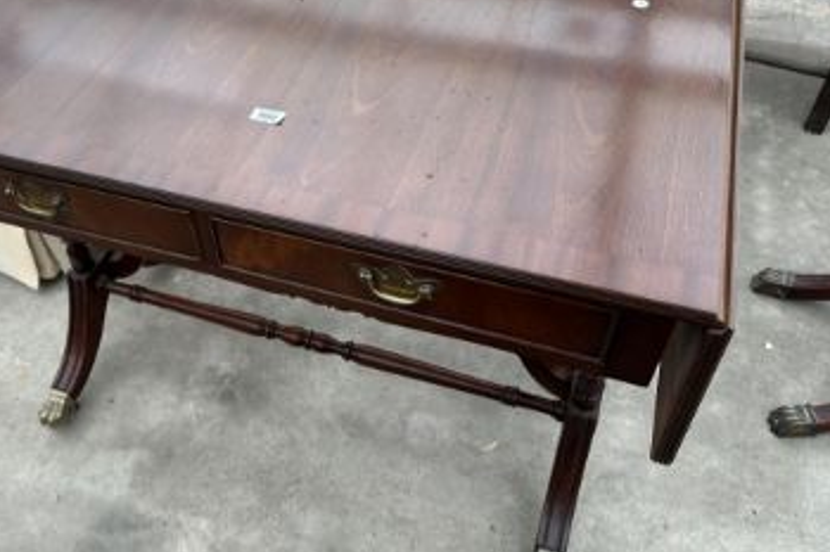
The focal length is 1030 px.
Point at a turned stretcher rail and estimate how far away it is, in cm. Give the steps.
Position in the image: (340, 347)
Endpoints: (103, 285), (563, 408)
Size in pixels = √((563 - 103)² + (408 - 285)²) = 476 px
Physical size ≈ 66.0 cm
Distance = focal length · physical size / size in pixels = 1030 · 66.0 / 476 = 142.8 cm
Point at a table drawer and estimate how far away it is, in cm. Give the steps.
Position in the image: (418, 292)
Endpoints: (219, 240), (608, 339)
Size in pixels = √((608 - 219)² + (339 - 240)²) = 401 px
Physical size ≈ 40.6 cm
Distance = focal length · physical size / size in pixels = 1030 · 40.6 / 401 = 104.3 cm
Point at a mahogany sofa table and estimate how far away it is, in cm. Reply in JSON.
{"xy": [368, 152], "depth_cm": 107.1}
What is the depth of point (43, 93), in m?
1.16
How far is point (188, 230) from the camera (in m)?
1.10
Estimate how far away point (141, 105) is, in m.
1.14
